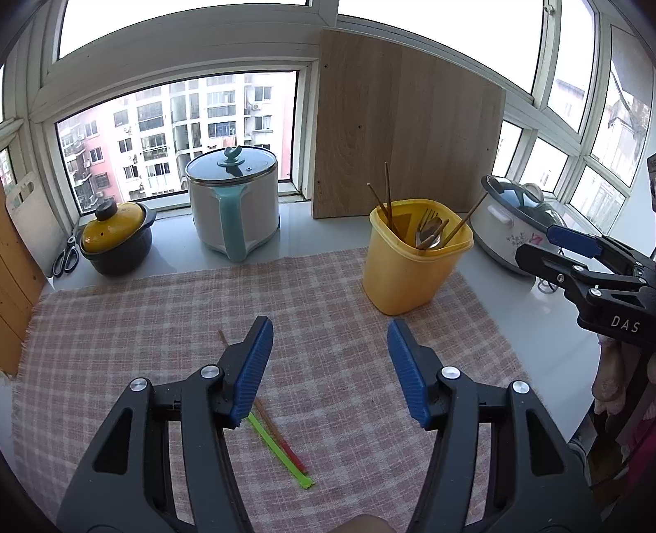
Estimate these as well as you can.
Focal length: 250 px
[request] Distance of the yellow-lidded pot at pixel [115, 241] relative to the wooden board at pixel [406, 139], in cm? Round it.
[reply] approx 62 cm
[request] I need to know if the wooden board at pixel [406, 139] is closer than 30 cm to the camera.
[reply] Nope
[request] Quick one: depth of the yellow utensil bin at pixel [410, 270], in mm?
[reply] I'd estimate 302 mm.
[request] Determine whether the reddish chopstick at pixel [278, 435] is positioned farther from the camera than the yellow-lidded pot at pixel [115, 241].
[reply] Nope
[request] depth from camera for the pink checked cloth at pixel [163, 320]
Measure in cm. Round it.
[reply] Around 32 cm.
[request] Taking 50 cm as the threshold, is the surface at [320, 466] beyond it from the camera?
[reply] Nope
